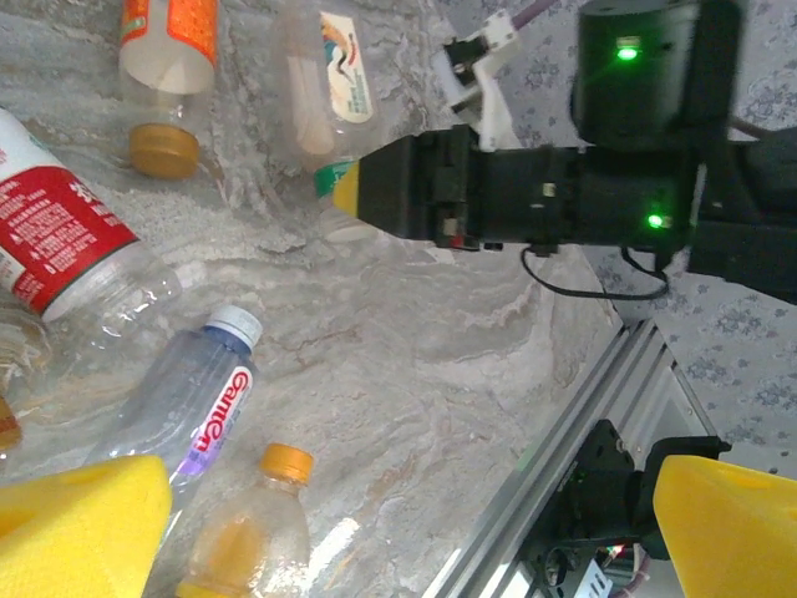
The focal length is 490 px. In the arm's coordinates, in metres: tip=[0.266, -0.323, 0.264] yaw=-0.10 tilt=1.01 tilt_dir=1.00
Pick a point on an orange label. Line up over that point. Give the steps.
Orange label: pixel (192, 18)
Going straight down, the gripper lands at: (158, 500)
Gap right in the picture: about -0.047 m (measured in the arm's xy plane; from this camera angle, the point appears right of the landing spot)
Gap up in the picture: about 0.288 m
Picture right, in the arm's axes = (cos(yaw), sin(yaw)) = (cos(-0.10), sin(-0.10)) = (0.995, -0.100)
Picture up, in the arm's axes = (-sin(yaw), cos(yaw)) = (0.100, 0.995)
Move = gap right * picture right + gap up * picture up = -0.047 * (0.995, -0.100) + 0.288 * (0.100, 0.995) = (-0.018, 0.291) m
Goal = tip + move = (0.266, -0.323) + (-0.018, 0.291) = (0.248, -0.032) m
Distance to move = sqrt((-0.018)^2 + 0.291^2) = 0.292 m
Lined up already (within 0.02 m)? 0.292 >= 0.02, so no
